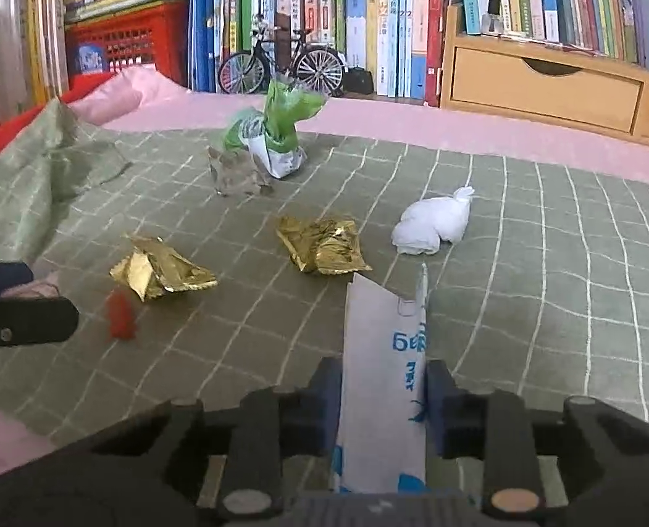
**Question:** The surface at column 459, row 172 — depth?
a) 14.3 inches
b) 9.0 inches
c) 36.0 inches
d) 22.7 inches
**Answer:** a)

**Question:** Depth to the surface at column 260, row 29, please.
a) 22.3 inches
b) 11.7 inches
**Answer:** a)

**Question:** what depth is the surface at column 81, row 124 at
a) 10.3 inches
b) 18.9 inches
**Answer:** b)

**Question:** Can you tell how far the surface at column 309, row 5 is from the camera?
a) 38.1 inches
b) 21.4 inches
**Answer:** b)

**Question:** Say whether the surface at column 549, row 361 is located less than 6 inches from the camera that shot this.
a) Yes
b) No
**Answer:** b)

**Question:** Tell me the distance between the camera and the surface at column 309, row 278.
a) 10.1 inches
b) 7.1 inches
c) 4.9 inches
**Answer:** a)

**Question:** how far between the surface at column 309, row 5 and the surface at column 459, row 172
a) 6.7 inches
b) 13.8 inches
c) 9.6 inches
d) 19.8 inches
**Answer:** b)

